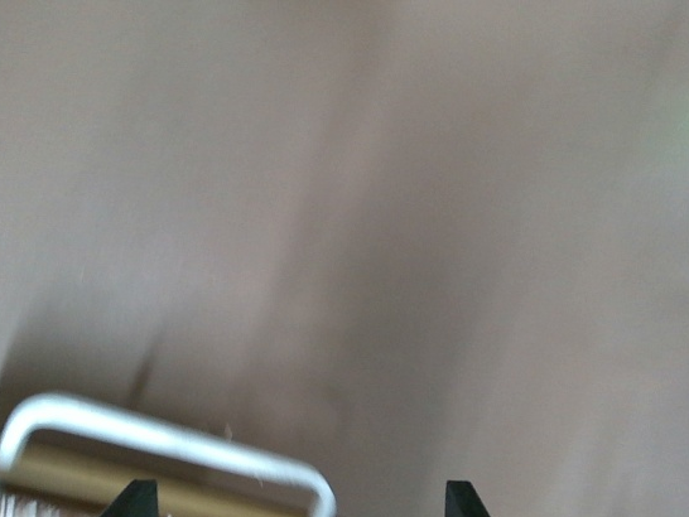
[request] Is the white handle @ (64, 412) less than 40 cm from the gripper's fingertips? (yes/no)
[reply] Yes
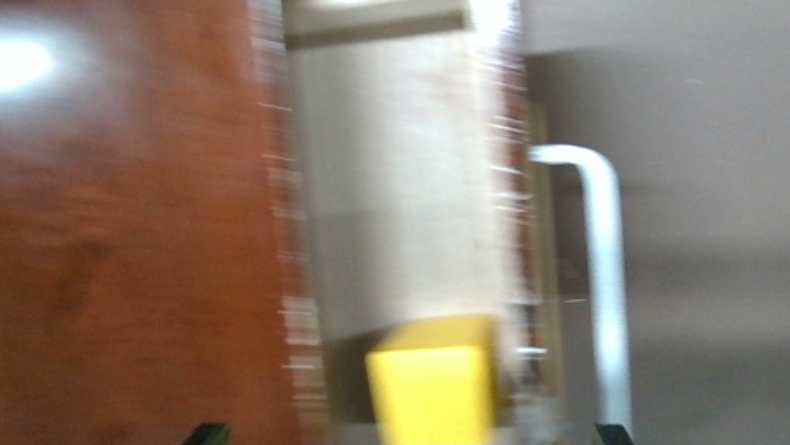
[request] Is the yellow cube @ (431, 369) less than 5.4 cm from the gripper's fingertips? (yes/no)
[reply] No
